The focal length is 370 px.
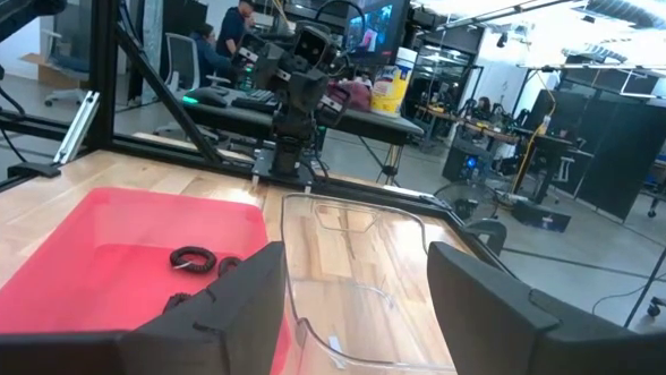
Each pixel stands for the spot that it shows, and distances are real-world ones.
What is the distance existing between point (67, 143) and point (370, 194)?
58.6cm

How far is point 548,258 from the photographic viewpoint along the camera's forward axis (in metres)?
3.262

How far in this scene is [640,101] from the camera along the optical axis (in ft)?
14.967

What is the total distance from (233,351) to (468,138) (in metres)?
5.031

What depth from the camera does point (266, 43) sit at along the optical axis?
522 mm

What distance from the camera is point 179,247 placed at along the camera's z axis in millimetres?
439

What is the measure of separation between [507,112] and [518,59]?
777 millimetres

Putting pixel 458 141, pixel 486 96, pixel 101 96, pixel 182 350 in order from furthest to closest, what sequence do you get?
1. pixel 486 96
2. pixel 458 141
3. pixel 101 96
4. pixel 182 350

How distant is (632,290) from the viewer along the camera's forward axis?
9.875 feet

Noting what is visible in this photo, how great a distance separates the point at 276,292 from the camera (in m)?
0.089

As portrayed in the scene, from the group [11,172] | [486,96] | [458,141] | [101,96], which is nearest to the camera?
[11,172]

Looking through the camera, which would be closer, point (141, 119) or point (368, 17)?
point (368, 17)

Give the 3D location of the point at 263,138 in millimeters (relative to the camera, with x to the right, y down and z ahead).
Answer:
(-205, -142, 1078)

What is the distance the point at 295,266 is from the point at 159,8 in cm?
411.2

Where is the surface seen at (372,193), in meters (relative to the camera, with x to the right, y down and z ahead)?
(0.088, 0.013, 0.830)

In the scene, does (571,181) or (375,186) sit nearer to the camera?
(375,186)

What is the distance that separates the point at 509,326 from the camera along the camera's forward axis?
68 mm

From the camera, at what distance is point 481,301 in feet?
0.252

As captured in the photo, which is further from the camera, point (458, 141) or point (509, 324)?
point (458, 141)

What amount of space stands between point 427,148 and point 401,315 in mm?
5008

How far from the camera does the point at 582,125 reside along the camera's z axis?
4765 millimetres

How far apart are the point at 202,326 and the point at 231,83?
366.6cm

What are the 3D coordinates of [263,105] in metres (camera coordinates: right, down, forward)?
(-0.222, -0.260, 1.172)
